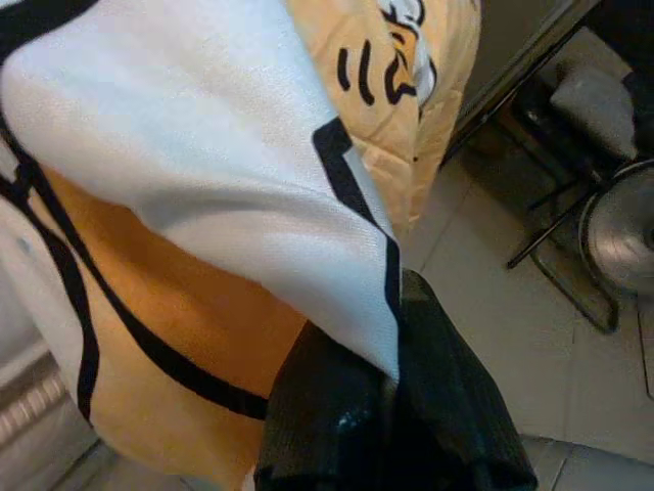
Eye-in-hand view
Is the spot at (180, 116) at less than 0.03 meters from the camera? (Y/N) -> N.
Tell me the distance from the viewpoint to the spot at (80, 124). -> About 0.068 meters.
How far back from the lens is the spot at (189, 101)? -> Roughly 0.072 meters.
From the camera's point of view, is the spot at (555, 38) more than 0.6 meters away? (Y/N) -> Y.
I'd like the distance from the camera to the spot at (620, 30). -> About 0.860 meters.
